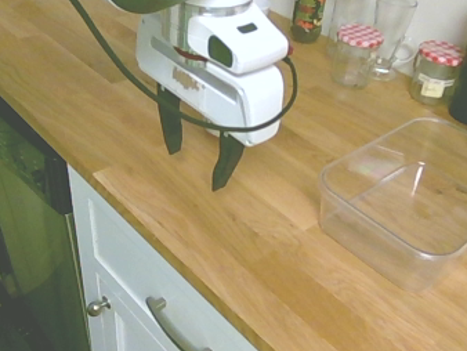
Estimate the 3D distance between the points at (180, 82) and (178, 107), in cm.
5.9
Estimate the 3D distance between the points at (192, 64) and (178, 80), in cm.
3.3
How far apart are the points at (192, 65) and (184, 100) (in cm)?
8.4
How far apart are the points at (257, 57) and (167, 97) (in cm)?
17.1
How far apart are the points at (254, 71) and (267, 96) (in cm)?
2.6
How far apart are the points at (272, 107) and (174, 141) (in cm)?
18.2
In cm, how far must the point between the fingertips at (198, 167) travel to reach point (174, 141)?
4.4
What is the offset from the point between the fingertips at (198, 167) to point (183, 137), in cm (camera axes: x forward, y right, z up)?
1.4, -2.0, 3.8
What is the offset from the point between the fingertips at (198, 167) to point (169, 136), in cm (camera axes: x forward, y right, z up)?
-0.2, -3.5, 3.8
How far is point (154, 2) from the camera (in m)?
0.41
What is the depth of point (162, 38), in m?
0.57
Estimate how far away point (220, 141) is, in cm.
58.0
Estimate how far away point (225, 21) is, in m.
0.50
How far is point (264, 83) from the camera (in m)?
0.50
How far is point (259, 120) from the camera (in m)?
0.52
